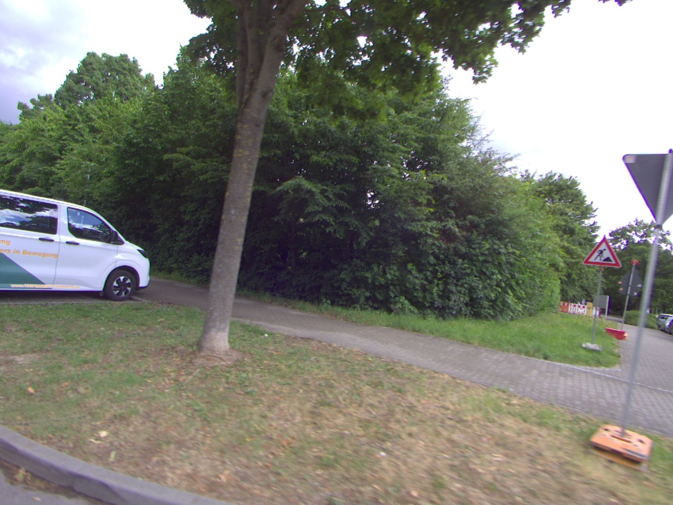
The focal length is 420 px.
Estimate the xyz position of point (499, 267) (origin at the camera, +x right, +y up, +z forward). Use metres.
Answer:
(4.94, -0.45, 12.75)

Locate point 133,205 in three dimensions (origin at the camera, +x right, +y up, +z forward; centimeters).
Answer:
(-895, 196, 1808)

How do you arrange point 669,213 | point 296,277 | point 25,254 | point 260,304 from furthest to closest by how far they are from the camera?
point 296,277 → point 260,304 → point 25,254 → point 669,213

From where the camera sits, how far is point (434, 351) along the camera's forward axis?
7.69m

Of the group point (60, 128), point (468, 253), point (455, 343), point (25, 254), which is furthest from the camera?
point (60, 128)

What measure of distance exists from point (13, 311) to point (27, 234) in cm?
142

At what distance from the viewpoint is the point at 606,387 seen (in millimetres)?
6801

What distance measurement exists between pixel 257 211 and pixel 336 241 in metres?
3.49

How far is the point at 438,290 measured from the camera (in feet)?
39.8

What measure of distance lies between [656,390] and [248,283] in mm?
11257

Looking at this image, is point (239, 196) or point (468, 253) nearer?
point (239, 196)

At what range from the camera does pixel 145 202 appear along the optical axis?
17673 mm

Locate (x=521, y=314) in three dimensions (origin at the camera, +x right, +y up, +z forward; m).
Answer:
(6.42, -2.09, 14.52)

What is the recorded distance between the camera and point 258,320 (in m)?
8.98

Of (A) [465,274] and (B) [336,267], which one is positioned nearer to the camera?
(A) [465,274]

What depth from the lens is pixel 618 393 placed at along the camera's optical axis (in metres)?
6.55

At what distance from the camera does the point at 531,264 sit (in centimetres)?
1389

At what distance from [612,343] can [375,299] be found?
760 centimetres

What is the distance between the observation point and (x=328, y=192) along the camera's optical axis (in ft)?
34.9

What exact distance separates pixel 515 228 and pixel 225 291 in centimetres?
976

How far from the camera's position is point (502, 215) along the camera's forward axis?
11.8m

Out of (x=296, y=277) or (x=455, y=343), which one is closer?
(x=455, y=343)

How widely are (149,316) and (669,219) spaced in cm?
773
